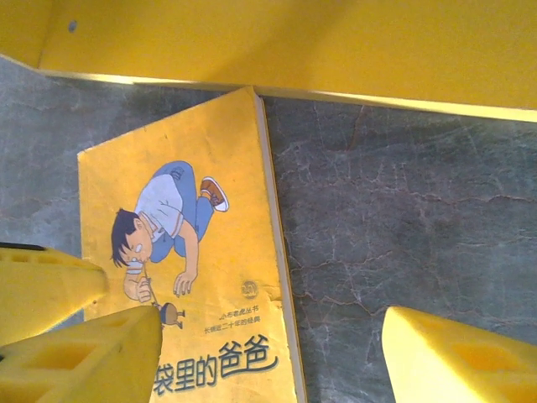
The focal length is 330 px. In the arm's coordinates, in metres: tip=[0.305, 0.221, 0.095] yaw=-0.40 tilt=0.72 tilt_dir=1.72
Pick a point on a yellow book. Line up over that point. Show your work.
Yellow book: at (193, 244)
Going straight down, the gripper lands at: (338, 290)
Offset right in the picture ~ -0.076 m
Offset up in the picture ~ 0.023 m
Picture right, in the arm's axes = (cos(yaw), sin(yaw)) = (cos(-0.40), sin(-0.40)) = (0.921, -0.389)
Picture up, in the arm's axes = (-sin(yaw), cos(yaw)) = (0.389, 0.921)
Move = offset right * picture right + offset up * picture up = -0.076 * (0.921, -0.389) + 0.023 * (0.389, 0.921) = (-0.061, 0.051) m
New position = tip + move = (0.305, 0.221) + (-0.061, 0.051) = (0.244, 0.272) m
Length of the move = sqrt((-0.061)**2 + 0.051**2) = 0.080 m
Already lined up (within 0.02 m)? 0.080 >= 0.02, so no
